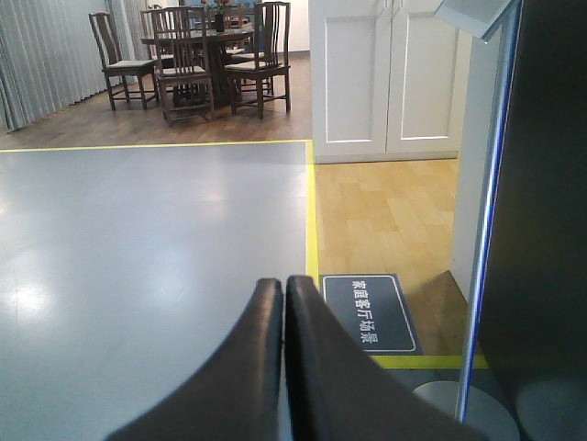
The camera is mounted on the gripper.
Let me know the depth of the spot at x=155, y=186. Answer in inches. 115.0in.
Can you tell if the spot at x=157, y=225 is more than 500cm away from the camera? Nope.
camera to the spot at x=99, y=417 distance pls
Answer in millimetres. 1295mm.
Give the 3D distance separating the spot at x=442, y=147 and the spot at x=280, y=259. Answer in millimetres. 1538mm.
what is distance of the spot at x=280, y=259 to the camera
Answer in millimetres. 1955mm.
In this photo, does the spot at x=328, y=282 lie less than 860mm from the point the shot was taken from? Nope.
